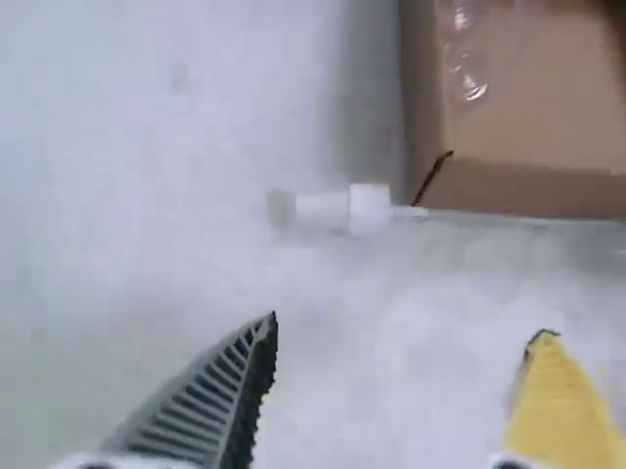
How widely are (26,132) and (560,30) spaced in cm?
29.2

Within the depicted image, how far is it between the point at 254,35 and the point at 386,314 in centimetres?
16.8

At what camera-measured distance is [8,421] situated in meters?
0.171

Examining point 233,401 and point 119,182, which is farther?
point 119,182

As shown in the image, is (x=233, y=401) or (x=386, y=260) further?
(x=386, y=260)

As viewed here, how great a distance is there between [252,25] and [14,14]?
0.441 feet

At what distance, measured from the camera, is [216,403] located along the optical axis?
8.9 cm

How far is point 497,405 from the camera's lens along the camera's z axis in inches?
7.12

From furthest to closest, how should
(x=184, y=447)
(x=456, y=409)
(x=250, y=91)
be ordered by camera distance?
(x=250, y=91) → (x=456, y=409) → (x=184, y=447)

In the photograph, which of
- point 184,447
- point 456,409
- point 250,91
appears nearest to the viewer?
point 184,447

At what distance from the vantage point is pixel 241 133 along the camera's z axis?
0.222 m

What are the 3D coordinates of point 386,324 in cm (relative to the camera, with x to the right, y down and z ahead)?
(3.1, 3.8, 19.0)

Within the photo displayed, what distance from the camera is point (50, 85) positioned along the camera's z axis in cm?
22.8

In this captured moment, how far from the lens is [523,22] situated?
0.253m

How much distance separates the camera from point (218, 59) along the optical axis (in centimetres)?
23.9

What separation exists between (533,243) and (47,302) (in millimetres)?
218

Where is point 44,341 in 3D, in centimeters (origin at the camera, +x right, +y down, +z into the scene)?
(-11.1, 4.4, 18.3)

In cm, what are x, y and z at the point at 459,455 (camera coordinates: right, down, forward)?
(5.7, 8.7, 17.5)

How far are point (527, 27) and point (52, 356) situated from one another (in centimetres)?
29.2

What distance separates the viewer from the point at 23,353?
0.592ft

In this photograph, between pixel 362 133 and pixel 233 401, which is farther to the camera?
pixel 362 133

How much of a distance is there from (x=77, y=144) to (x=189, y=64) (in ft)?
0.230

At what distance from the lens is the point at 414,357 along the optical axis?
0.186 meters
